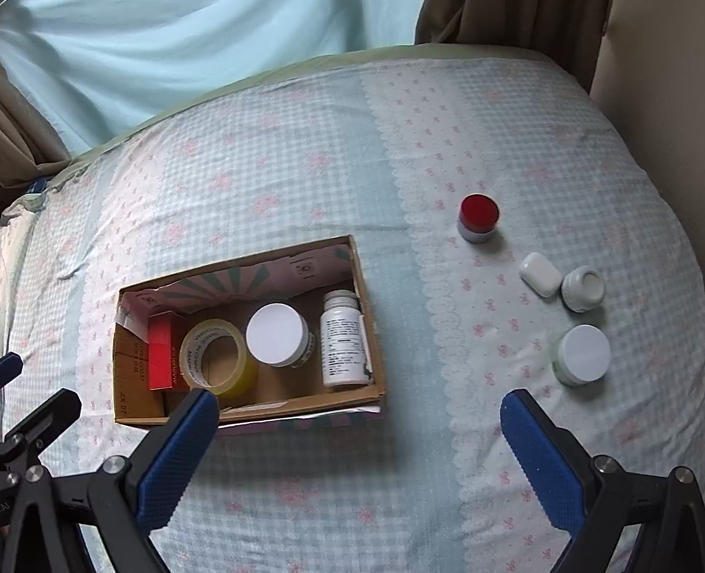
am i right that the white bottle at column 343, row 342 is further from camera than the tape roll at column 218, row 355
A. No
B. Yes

A

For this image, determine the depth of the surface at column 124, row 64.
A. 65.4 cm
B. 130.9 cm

A

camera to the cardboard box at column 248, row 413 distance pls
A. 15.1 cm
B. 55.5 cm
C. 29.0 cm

C

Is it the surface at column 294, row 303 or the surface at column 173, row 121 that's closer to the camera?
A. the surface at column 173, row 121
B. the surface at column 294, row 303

B

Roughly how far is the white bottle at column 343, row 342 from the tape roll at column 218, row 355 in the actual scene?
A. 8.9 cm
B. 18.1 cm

B

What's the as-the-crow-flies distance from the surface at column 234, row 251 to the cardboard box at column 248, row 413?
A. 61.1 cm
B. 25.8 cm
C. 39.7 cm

B

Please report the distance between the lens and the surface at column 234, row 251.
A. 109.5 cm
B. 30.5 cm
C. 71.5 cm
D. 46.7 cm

D

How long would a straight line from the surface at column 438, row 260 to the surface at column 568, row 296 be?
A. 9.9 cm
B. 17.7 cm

B

